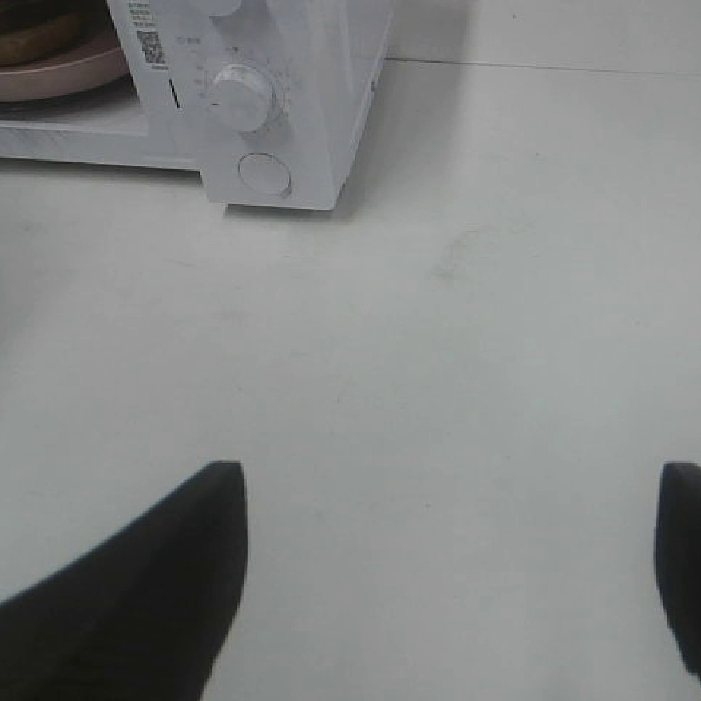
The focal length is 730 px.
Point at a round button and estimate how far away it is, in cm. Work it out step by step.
Pixel: (265, 174)
Edge pixels: (240, 174), (289, 174)
Span in the image = 289 - 240 = 49 px
True span ≈ 3.5 cm
Depth = focal length × true span / span in the image = 730 × 3.5 / 49 = 52.1 cm
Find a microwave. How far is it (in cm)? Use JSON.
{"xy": [247, 94], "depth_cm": 44.1}
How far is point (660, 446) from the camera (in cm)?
40.9
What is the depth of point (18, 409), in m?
0.423
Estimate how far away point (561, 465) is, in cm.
40.0
